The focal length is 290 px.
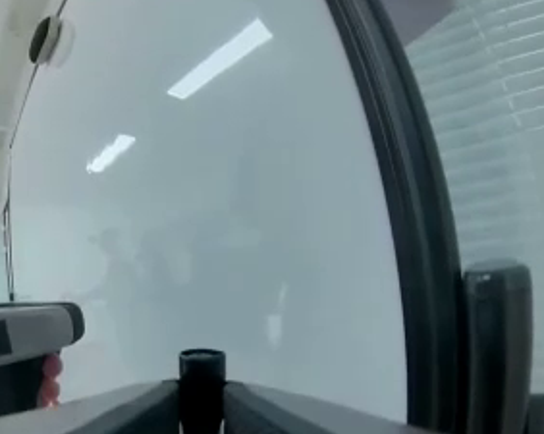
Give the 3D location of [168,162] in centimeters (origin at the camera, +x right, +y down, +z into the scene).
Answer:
(-7.5, -4.2, 20.7)

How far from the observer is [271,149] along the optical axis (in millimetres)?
150

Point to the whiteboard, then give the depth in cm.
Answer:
(217, 249), 17.3 cm

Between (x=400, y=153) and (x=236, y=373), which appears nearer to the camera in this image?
(x=400, y=153)

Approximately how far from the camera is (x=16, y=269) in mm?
707

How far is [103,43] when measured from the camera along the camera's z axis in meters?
0.292

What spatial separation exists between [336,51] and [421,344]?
124 mm

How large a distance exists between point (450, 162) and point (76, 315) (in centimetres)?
18.8

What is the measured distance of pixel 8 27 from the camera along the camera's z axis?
1.786 meters

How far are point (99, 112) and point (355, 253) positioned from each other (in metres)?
0.316

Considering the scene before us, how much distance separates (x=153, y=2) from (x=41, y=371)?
0.316 meters

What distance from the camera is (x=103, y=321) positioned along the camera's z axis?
0.902 ft

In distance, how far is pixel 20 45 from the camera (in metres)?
2.028

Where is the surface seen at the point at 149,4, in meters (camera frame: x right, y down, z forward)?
(-0.104, -0.206, 0.230)

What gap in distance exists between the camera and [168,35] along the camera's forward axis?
0.210 m

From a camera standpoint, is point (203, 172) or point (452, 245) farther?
point (203, 172)

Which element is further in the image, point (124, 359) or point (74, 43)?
point (74, 43)

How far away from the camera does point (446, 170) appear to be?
104mm
